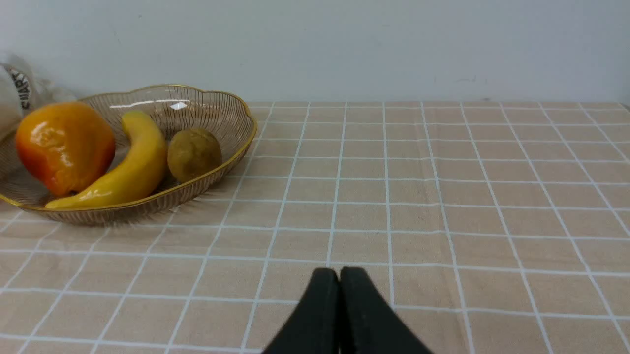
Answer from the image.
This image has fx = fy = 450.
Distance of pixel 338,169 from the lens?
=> Seen from the camera, pixel 338,169 lies at a depth of 17.6 inches.
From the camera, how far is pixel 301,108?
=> In this image, the depth of pixel 301,108 is roughly 22.3 inches.
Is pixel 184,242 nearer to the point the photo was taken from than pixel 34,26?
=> Yes.
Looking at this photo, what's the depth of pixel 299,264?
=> Pixel 299,264 has a depth from the camera of 13.4 inches.
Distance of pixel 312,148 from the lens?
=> The camera is separated from pixel 312,148 by 19.1 inches.
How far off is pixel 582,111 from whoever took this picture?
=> From the lens, pixel 582,111 is about 21.2 inches away.
